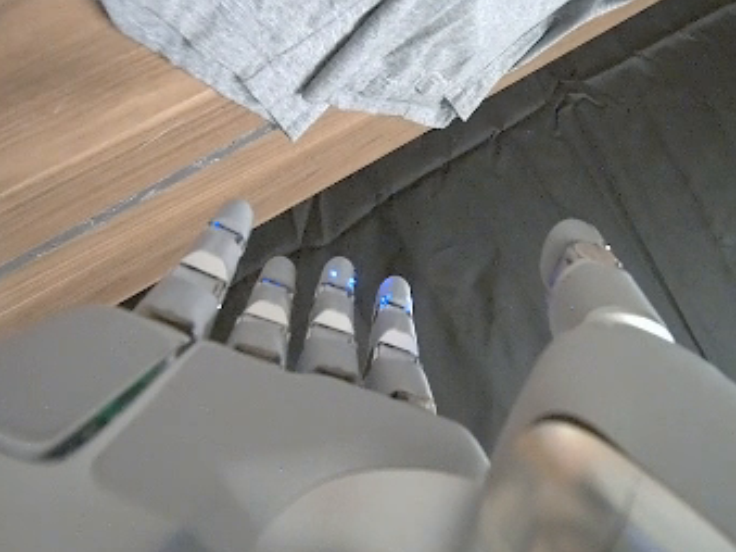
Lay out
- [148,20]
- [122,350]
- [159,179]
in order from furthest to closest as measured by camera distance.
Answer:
[159,179] > [148,20] > [122,350]

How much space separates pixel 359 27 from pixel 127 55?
0.417 ft

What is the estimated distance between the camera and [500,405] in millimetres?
612

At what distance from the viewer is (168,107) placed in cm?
26.4

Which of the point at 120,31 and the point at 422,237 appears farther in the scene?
the point at 422,237

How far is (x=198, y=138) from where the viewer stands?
0.314m

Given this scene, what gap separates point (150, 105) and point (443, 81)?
0.266 m

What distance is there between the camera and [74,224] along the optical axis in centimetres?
33.7

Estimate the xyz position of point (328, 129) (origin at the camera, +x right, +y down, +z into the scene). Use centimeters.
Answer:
(-3.5, -12.4, 43.3)

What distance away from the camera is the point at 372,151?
0.572 m

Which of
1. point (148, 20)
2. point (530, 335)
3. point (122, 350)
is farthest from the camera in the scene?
point (530, 335)

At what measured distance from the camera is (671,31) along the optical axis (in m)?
0.669

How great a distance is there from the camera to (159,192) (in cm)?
36.3

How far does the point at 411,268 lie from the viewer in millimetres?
620

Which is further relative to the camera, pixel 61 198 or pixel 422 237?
pixel 422 237

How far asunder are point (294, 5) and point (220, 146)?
0.464ft

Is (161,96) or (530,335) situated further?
(530,335)

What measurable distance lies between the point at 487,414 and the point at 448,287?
154mm

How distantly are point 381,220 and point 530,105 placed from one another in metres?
0.256

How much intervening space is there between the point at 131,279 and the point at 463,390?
40.7 centimetres

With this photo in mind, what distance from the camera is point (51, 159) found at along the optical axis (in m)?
0.253

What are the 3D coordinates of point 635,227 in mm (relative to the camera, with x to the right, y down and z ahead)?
(361, -62, 640)

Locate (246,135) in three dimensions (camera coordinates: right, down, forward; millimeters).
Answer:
(-88, -95, 349)
